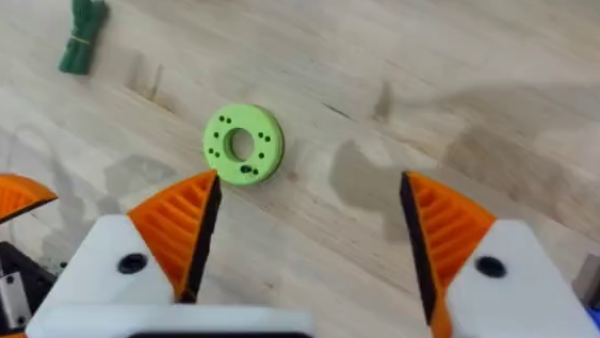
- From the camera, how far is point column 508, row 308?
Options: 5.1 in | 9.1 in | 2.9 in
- 5.1 in
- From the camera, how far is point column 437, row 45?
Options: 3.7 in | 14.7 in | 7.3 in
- 14.7 in
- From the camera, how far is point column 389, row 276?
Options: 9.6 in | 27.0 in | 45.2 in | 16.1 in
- 16.1 in
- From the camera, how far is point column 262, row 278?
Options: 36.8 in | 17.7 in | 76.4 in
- 17.7 in
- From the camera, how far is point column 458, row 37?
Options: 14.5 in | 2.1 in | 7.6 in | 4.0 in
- 14.5 in
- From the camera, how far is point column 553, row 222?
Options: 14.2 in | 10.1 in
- 14.2 in
